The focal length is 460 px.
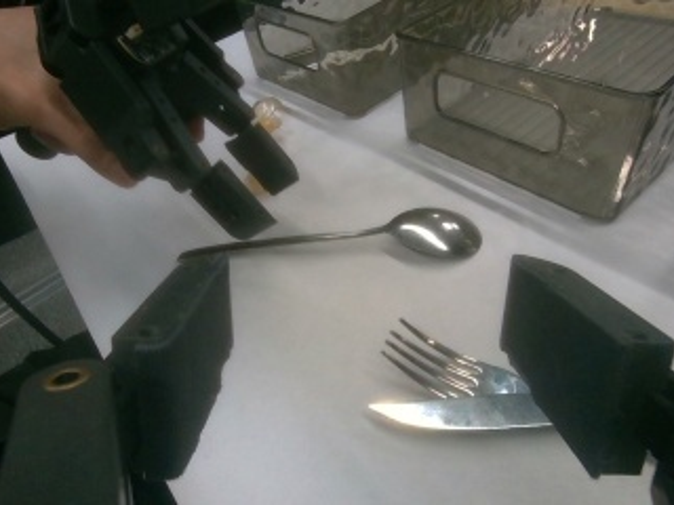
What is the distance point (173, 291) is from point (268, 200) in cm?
23.5

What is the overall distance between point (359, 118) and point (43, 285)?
3.905ft

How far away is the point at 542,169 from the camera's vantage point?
0.837 ft

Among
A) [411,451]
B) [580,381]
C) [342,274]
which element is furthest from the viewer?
[342,274]

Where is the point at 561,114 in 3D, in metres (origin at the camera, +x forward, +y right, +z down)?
(0.227, 0.110, -0.068)

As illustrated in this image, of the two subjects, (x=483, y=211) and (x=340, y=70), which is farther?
(x=340, y=70)

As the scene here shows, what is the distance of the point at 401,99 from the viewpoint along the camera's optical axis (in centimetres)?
37.5

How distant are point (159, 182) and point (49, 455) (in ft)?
1.08

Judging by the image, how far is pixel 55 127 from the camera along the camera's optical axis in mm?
222

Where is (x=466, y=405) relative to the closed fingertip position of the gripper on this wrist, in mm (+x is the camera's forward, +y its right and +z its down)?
(78, 47, 56)

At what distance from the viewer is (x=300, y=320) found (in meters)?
0.24

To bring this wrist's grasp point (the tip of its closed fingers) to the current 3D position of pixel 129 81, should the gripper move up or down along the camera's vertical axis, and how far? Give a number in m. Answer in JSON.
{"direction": "up", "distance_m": 0.080}

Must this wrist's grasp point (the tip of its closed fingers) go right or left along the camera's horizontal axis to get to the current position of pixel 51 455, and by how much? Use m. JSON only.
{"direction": "left", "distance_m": 0.039}

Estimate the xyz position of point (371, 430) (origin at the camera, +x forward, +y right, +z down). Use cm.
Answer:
(19.3, 1.5, 7.5)

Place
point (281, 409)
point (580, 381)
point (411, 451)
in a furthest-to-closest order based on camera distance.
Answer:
1. point (281, 409)
2. point (411, 451)
3. point (580, 381)

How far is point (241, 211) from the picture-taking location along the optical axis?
226 mm

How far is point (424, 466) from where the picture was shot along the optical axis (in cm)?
18.0

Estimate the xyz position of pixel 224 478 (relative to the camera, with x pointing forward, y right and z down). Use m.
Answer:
(0.189, -0.047, 0.094)

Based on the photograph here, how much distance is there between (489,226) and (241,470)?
7.13 inches

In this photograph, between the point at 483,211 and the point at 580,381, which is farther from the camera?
the point at 483,211

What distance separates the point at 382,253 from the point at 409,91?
11.6 cm

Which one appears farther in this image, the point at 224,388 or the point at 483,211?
the point at 483,211

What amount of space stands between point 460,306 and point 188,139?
15.3cm

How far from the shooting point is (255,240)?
0.919ft

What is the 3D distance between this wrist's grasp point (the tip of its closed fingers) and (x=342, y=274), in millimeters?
144

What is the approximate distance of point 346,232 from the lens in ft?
0.89

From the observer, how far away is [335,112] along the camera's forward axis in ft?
1.24
